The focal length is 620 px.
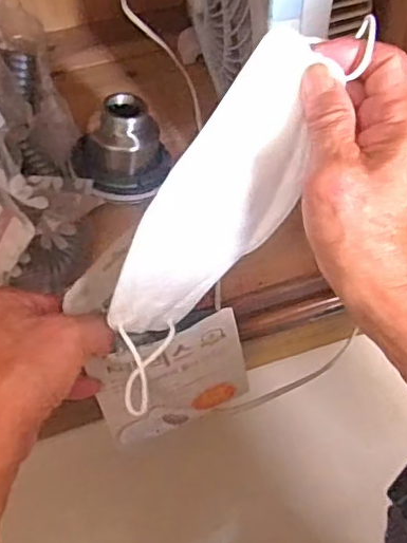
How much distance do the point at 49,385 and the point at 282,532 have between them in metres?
0.759

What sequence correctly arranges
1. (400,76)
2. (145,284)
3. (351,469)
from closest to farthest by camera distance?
(400,76)
(145,284)
(351,469)

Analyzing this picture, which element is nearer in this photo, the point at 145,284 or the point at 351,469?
the point at 145,284

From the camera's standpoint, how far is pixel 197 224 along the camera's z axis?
0.343 metres

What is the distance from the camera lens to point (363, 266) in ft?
0.932

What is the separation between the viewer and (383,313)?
0.954ft

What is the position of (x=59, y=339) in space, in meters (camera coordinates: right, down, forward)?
(-0.076, 0.036, 0.345)

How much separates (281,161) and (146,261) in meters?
0.095

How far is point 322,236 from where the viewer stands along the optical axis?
288 millimetres

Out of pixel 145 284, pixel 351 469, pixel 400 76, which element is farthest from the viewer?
pixel 351 469

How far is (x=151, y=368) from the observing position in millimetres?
410

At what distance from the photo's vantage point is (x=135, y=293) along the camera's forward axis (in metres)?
0.367

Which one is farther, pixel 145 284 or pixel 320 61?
pixel 145 284

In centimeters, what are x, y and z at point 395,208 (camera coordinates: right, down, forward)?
(8.9, -2.9, 27.8)

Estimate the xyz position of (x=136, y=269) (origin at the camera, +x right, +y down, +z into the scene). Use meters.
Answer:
(-0.037, -0.002, 0.355)

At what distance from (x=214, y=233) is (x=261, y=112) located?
79 millimetres

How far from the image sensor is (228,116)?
29.8cm

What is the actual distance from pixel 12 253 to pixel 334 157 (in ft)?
1.152

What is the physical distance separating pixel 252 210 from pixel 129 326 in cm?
10.5

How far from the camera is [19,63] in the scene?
0.692 m

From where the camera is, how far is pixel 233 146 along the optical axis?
1.010ft

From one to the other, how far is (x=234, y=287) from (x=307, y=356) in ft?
0.463

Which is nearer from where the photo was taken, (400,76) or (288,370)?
(400,76)
